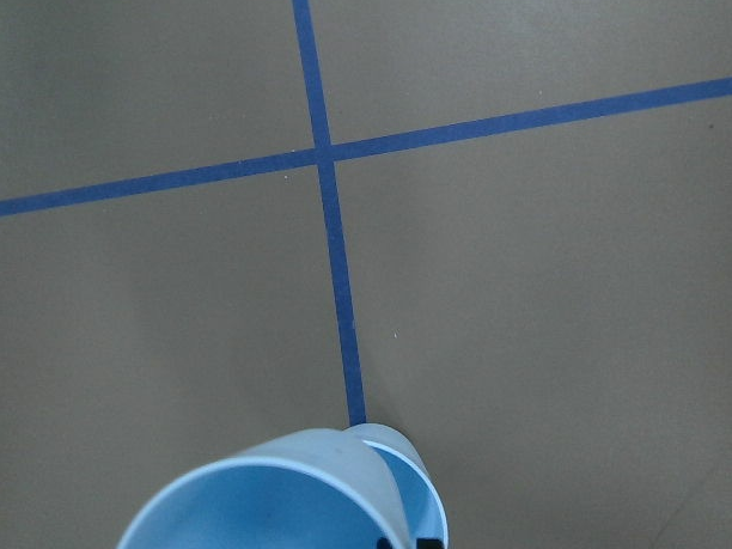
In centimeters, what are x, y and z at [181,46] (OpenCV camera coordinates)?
(-11.4, -14.1, 33.8)

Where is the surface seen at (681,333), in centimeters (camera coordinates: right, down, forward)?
(17.3, 3.2, 30.3)

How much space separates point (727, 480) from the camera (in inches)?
11.74

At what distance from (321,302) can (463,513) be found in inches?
5.67

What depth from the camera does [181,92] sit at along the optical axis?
33.7 centimetres

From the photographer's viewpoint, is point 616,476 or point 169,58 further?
point 169,58

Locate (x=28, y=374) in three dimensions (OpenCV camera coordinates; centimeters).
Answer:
(-21.0, 6.2, 34.0)

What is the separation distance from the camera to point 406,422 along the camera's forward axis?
316mm

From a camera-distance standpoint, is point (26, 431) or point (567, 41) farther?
point (26, 431)

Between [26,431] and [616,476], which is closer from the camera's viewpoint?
[616,476]

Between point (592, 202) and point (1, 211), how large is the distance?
36.0cm

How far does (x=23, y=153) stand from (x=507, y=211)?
302 millimetres

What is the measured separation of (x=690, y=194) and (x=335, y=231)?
0.654ft

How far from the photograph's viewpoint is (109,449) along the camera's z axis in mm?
333

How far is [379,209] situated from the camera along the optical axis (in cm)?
32.3

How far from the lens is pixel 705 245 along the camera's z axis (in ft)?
0.997

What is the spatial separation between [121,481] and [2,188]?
198 millimetres

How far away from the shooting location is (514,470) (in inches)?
12.19

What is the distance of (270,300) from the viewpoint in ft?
1.073

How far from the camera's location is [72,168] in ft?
1.124

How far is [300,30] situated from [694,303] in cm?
27.4
